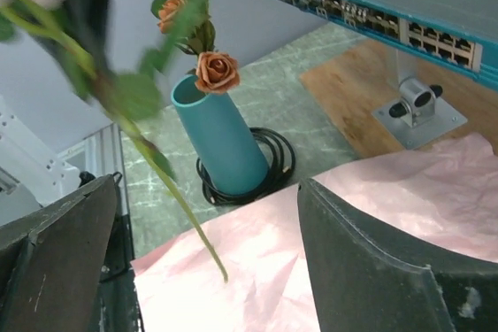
Listing them left to right as the camera sees them, which should I name first, the teal vase at (226, 148) or the blue network switch at (368, 6)? the teal vase
Pulled directly away from the camera, would the teal vase at (226, 148) lead the way ahead of the blue network switch at (368, 6)? yes
If a finger tracing straight across the picture must touch the blue network switch at (368, 6) before the teal vase at (226, 148), does it start from the left or right? right
If a ripple spread out evenly in all directions from the camera, which object would it pass second, the teal vase at (226, 148) or the blue network switch at (368, 6)? the teal vase
After a quarter turn clockwise of the image, which of the teal vase at (226, 148) or the blue network switch at (368, 6) lies closer to the left edge? the teal vase
